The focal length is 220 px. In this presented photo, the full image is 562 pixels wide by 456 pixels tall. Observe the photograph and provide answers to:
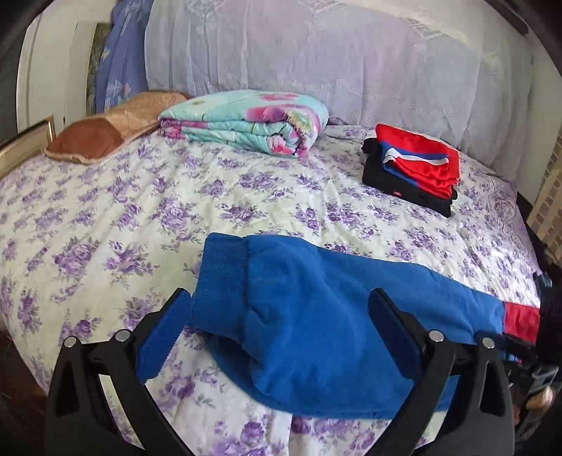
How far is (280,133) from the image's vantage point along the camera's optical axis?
1.541 ft

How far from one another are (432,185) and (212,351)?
54.7 centimetres

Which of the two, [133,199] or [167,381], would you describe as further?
[133,199]

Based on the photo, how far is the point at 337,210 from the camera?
0.35 m

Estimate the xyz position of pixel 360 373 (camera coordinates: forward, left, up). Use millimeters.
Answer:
(132, -63, -111)

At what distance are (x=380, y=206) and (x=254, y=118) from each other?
344 mm

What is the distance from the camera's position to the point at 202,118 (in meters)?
0.48

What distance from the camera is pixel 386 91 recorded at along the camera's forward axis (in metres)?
0.63

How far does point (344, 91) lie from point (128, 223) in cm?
83.1

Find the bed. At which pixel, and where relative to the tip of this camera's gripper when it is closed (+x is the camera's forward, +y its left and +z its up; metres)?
[140,210], offset (0.117, 0.187, 0.062)

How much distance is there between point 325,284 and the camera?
166mm

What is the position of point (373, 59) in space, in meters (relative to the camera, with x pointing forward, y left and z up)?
(0.566, -0.360, 0.653)

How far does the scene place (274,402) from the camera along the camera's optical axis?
11.3cm

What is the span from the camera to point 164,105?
0.59 m

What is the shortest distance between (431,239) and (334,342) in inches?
12.38

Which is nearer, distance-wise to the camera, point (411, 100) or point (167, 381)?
point (167, 381)

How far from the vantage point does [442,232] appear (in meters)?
0.36

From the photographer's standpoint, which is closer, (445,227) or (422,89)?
(445,227)
